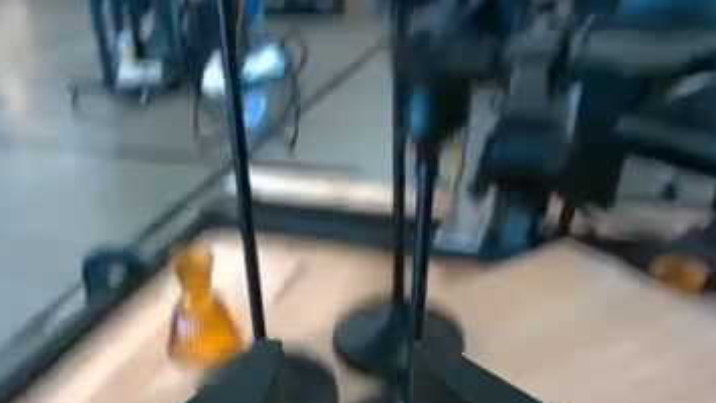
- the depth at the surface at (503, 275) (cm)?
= 68.2
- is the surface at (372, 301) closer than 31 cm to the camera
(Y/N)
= N
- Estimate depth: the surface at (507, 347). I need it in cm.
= 57.5
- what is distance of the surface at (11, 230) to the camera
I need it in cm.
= 265.6
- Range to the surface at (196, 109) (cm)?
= 387.0
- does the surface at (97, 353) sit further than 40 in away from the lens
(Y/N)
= N
